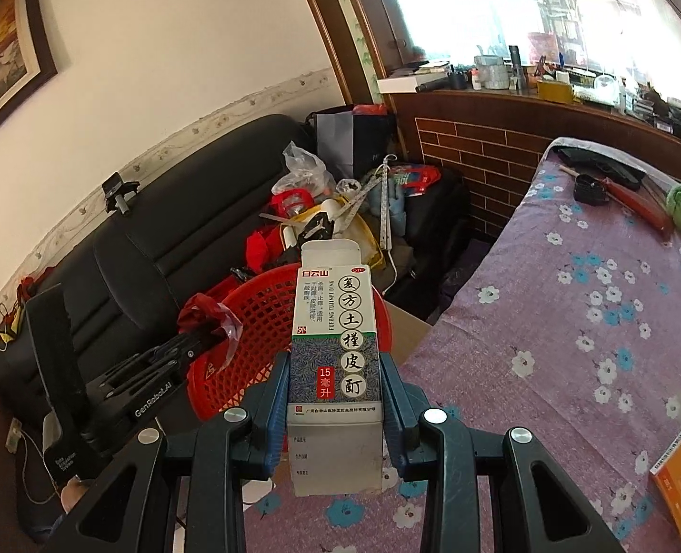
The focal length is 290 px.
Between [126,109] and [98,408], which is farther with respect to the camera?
[126,109]

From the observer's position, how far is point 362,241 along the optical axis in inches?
30.83

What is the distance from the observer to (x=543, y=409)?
172 mm

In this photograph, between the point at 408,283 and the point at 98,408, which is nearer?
the point at 98,408

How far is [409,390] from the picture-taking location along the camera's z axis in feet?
0.293

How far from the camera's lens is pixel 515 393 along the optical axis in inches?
7.54

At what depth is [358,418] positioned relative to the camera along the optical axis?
0.092 meters

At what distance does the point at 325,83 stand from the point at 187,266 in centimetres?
116.4

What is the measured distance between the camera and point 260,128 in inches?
41.67

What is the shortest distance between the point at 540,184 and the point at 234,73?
4.252 ft

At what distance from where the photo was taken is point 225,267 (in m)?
0.994

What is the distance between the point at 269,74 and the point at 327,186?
0.740 meters

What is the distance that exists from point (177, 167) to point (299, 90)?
729mm

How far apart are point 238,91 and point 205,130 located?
0.792 feet

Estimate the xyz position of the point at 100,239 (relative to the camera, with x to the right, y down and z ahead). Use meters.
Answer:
(-0.870, -0.142, 0.791)

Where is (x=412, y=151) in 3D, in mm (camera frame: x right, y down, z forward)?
(301, -521, 1116)

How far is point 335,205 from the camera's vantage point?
89.6 cm

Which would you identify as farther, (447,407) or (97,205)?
(97,205)

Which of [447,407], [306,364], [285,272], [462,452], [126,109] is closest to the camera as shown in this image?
[462,452]

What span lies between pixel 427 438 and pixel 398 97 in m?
1.181

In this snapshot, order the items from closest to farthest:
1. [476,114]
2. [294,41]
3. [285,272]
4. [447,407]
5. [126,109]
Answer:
[447,407] < [285,272] < [476,114] < [126,109] < [294,41]

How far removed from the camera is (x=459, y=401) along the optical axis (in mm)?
203

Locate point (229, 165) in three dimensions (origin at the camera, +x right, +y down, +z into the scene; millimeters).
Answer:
(-421, -426, 1004)
